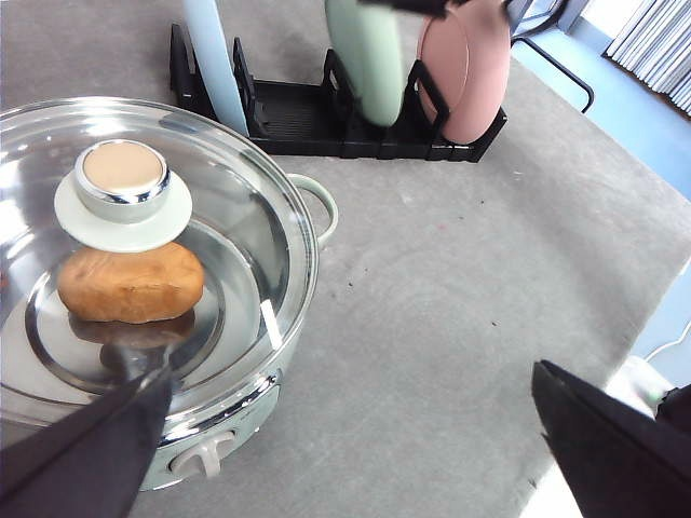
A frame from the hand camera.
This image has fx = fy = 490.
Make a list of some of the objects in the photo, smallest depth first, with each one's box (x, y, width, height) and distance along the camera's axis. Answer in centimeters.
1. brown bread roll: [58, 243, 146, 81]; 33.7 cm
2. glass pot lid: [0, 97, 317, 328]; 40.8 cm
3. light blue plate: [184, 0, 64, 136]; 41.2 cm

